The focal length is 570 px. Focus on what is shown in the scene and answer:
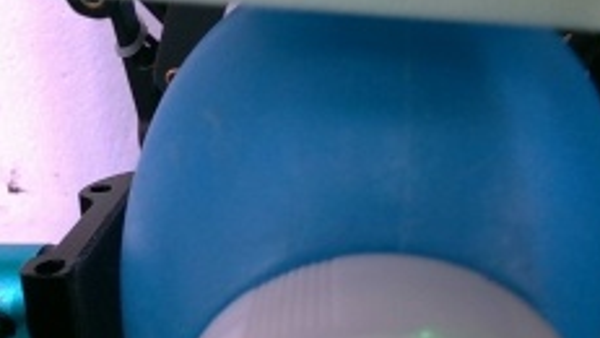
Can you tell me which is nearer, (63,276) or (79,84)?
(63,276)

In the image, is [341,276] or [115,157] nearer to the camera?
[341,276]

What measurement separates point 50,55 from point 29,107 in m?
0.029

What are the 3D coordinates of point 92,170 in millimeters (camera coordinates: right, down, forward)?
(-107, 1, 286)

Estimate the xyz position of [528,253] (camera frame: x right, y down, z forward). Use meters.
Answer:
(0.031, 0.012, 0.077)

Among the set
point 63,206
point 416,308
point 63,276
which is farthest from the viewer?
point 63,206

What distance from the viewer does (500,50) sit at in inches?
3.12

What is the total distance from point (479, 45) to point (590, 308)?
41 mm

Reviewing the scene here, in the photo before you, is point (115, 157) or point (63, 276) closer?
point (63, 276)

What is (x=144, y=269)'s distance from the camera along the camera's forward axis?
8.4 cm

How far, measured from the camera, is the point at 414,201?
0.076 metres

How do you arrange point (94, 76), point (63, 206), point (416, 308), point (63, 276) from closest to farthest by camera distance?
point (416, 308)
point (63, 276)
point (94, 76)
point (63, 206)

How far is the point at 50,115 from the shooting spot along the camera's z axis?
276 mm

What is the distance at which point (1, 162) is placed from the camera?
282 millimetres

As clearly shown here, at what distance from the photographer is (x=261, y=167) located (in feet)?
0.254

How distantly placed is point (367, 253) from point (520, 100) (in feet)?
0.097

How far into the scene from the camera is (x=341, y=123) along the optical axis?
7.6 centimetres

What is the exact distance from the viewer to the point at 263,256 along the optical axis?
7.6 cm

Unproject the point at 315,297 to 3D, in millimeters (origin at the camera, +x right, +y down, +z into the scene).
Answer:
(2, 16, 69)

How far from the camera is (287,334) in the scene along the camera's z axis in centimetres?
6.4
